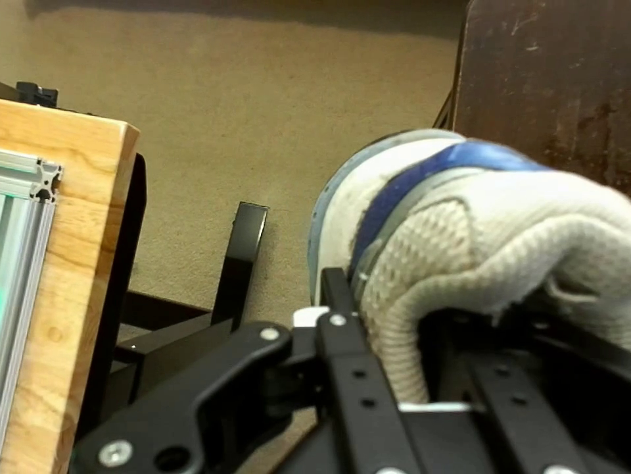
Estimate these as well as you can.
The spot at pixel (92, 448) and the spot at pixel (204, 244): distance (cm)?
Looks like 120 cm.

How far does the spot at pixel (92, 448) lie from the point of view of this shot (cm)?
The depth is 8 cm.

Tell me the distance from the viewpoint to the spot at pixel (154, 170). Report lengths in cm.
Approximately 128 cm.

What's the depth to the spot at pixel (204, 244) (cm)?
I'd estimate 126 cm.

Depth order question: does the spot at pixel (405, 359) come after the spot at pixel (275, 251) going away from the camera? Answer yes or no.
No.

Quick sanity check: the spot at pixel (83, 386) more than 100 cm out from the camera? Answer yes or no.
No.

